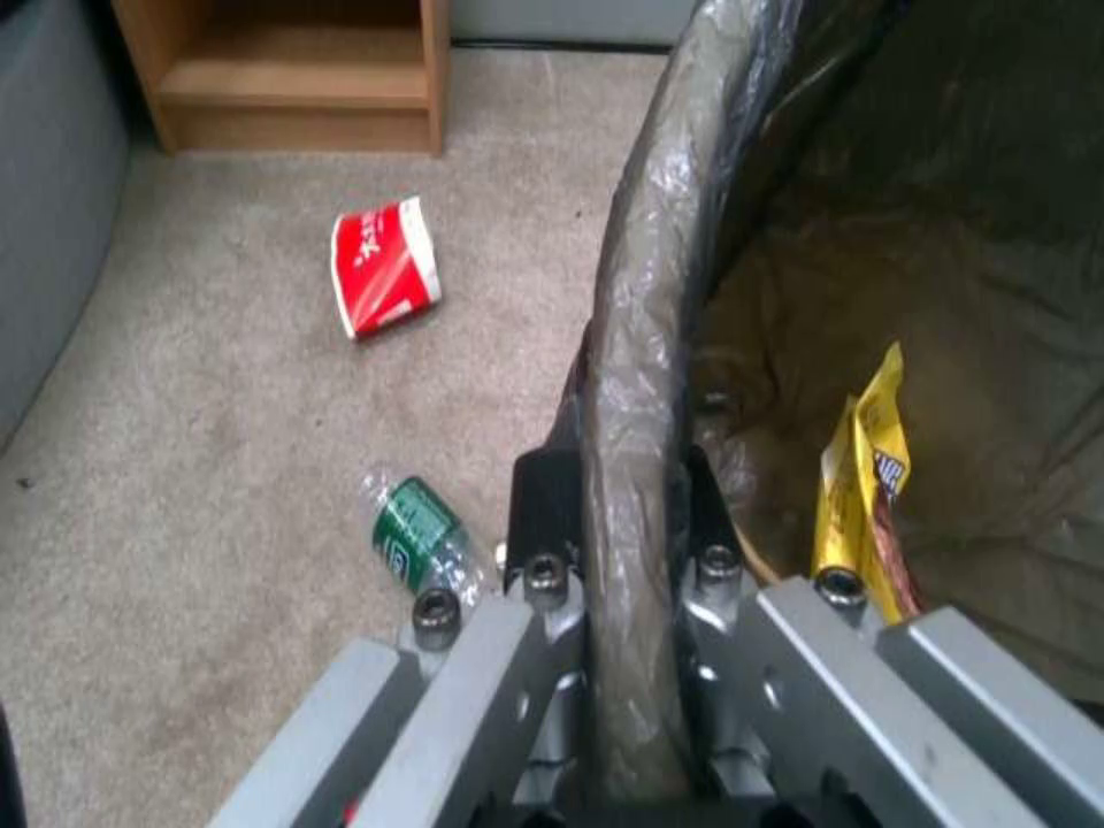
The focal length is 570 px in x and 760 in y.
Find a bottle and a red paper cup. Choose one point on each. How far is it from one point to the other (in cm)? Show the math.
Bottle: at (420, 536), depth ≈ 44.6 cm
Red paper cup: at (381, 251), depth ≈ 61.8 cm
Difference across the image ≈ 22.2 cm
Depth difference = 61.8 − 44.6 = 17.2 cm
Straight-line distance = √(difference across the image² + depth difference²) = √(22.2² + 17.2²) = 28.1 cm
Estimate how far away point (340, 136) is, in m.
0.831
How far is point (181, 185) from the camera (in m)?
0.751
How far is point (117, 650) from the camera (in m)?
0.440
